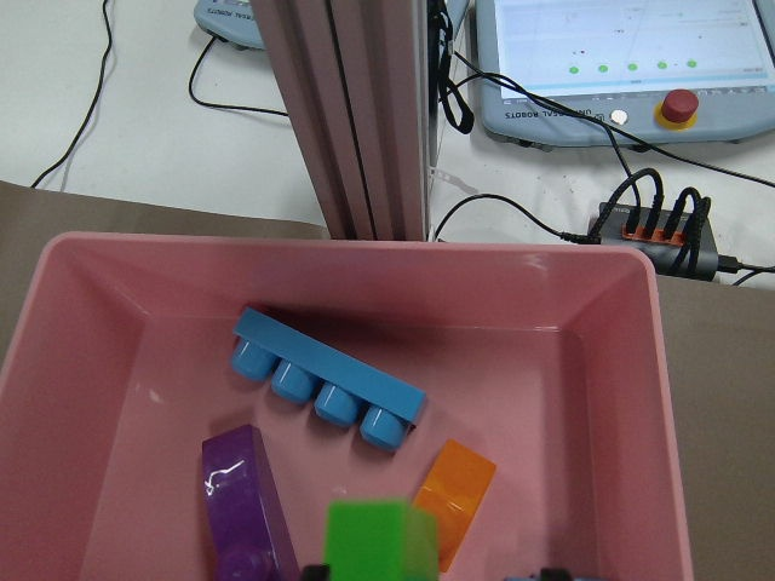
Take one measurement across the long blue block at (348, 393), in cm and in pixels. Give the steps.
True size ≈ 12.1 cm
Edges: (240, 339), (411, 424)
Apparent size = √((411 - 240)² + (424 - 339)²) = 191 px
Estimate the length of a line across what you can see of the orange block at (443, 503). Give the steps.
True size ≈ 3.1 cm
Edges: (419, 491), (472, 518)
Apparent size = √((472 - 419)² + (518 - 491)²) = 59 px
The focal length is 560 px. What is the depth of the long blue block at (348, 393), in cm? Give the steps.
Distance from the camera = focal length · true size / apparent size = 560 · 12.1 / 191 = 35.5 cm
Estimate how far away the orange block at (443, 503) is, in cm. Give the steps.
Distance from the camera = focal length · true size / apparent size = 560 · 3.1 / 59 = 29.4 cm
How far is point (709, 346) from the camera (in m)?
0.36
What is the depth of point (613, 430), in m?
0.30
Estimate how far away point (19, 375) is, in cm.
28.8
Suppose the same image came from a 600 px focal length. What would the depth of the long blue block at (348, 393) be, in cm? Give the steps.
Distance from the camera = focal length · true size / apparent size = 600 · 12.1 / 191 = 38.0 cm
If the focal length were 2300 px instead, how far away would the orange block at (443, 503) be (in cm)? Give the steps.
Distance from the camera = focal length · true size / apparent size = 2300 · 3.1 / 59 = 120.8 cm
